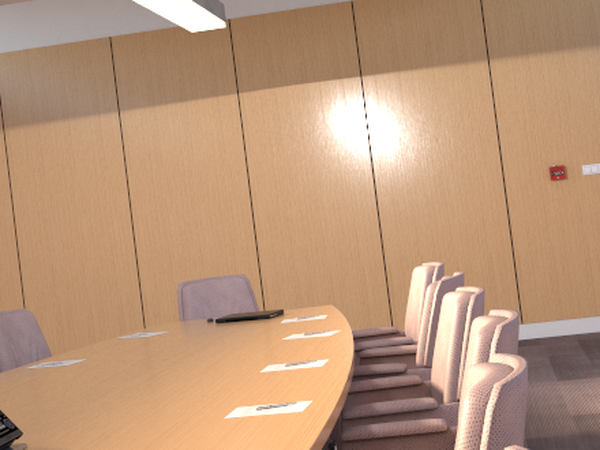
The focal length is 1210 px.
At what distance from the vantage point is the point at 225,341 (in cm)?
564

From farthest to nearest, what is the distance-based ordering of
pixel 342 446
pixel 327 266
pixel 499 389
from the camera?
1. pixel 327 266
2. pixel 342 446
3. pixel 499 389

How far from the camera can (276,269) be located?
414 inches

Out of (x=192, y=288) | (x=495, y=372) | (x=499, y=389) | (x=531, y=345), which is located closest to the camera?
(x=499, y=389)

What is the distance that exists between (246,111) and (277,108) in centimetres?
28

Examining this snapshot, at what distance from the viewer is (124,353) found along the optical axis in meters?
5.64

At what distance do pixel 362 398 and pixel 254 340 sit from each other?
37.3 inches

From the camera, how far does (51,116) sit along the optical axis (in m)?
10.8

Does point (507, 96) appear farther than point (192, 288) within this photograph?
Yes

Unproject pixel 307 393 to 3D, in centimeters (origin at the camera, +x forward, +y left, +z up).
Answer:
(377, -2, -52)

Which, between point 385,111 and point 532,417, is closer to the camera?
point 532,417

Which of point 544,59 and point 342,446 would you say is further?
point 544,59

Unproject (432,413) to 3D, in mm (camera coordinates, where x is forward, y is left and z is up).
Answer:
(4153, -452, -641)

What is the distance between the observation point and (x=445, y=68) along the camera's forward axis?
10239 millimetres

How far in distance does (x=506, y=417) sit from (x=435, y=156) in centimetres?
807

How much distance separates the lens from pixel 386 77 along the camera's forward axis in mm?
10318

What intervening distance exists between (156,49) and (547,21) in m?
3.38

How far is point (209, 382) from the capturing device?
4.30 meters

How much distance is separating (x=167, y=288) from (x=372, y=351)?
17.1ft

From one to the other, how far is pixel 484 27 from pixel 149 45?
2.93 metres

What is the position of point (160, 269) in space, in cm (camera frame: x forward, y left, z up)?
(1066, 123, -39)

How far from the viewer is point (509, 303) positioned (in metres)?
10.2

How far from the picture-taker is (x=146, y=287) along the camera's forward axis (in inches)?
421
